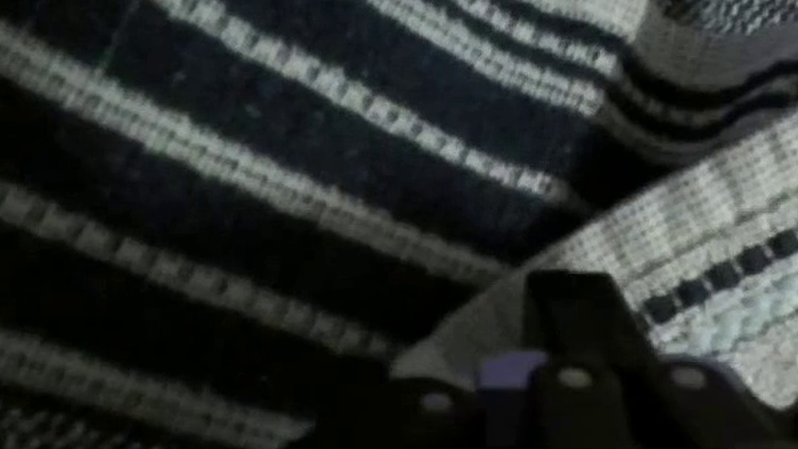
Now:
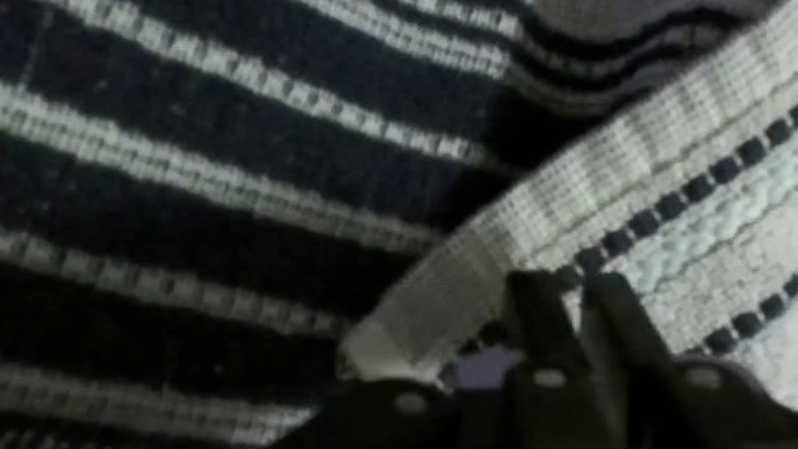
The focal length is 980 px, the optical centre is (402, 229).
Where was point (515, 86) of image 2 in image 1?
[606, 126]
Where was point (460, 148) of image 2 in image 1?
[541, 184]
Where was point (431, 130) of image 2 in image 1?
[512, 161]
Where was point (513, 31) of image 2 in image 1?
[610, 69]
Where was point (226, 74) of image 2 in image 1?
[306, 81]
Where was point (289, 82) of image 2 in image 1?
[370, 96]
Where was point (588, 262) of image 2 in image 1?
[659, 311]
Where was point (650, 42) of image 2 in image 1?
[754, 91]
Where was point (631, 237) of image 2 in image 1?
[708, 288]
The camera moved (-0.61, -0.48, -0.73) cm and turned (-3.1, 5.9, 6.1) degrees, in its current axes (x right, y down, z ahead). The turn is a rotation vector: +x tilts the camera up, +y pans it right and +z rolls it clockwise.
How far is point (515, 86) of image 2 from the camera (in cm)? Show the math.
In image 1: (606, 126)
Lens distortion: small
With the camera's turn undone = (606, 126) rotated by (3.1, -5.9, -6.1) degrees = (489, 58)
Disparity in y = 58 - 86 = -28 px
Pixels from centre = 58 - 229 = -171 px
Depth = (focal length · move down - pixels from centre · move ahead) / disparity = (980 · (-0.48) - (-171) · (-0.73)) / (-28) = (-470.4 - 124.83) / (-28) = -595.23 / (-28) = 21.3 cm
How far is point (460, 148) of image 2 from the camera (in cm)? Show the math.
In image 1: (541, 184)
Lens distortion: small
With the camera's turn undone = (541, 184) rotated by (3.1, -5.9, -6.1) degrees = (431, 122)
Disparity in x = 431 - 460 = -29 px
Pixels from centre = 431 - 402 = 29 px
Depth = (focal length · move right - pixels from centre · move ahead) / disparity = (980 · (-0.61) - 29 · (-0.73)) / (-29) = (-597.8 - (-21.17)) / (-29) = -576.63 / (-29) = 19.9 cm
